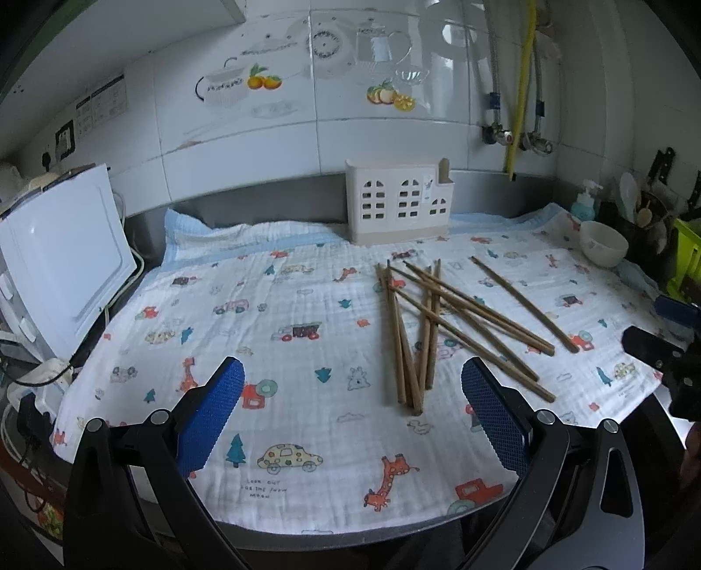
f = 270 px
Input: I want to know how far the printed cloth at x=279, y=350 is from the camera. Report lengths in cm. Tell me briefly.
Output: 27.4 centimeters from the camera.
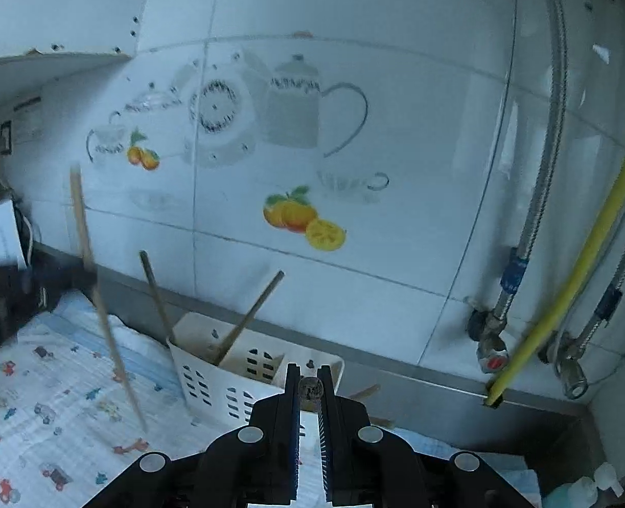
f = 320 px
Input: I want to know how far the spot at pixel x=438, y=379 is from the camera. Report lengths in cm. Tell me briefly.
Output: 36.2 centimeters from the camera.
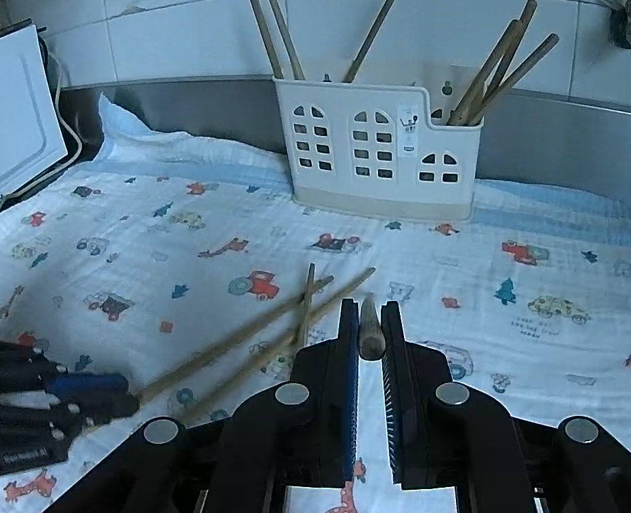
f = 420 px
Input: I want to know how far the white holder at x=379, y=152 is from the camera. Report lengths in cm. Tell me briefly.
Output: 37.2 centimeters from the camera.
